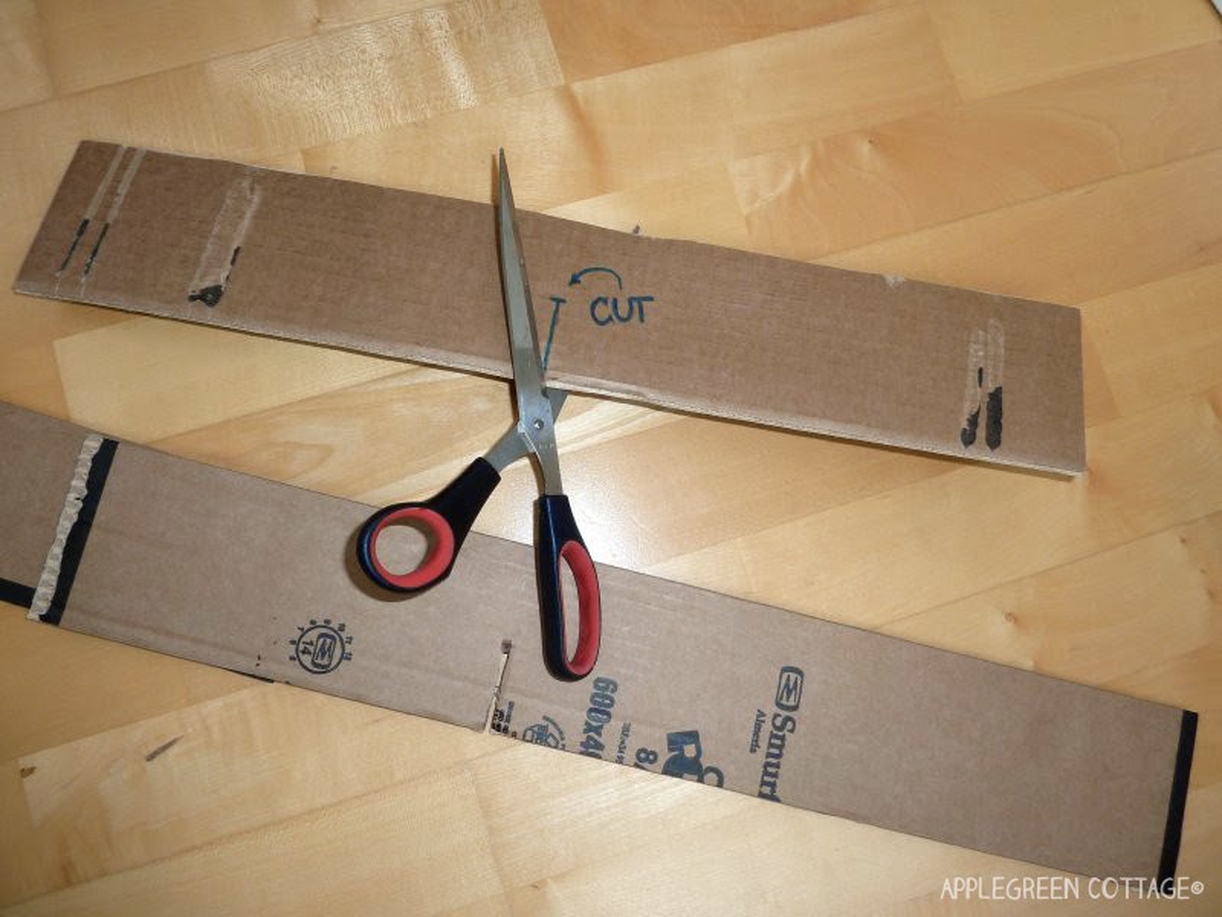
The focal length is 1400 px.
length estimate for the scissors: 20.9 centimetres
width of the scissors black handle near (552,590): 2.3 centimetres
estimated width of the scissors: 7.7 centimetres
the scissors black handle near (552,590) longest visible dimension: 7.3 centimetres
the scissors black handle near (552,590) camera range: 55.0 centimetres
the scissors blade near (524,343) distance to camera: 56.5 centimetres
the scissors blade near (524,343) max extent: 13.8 centimetres
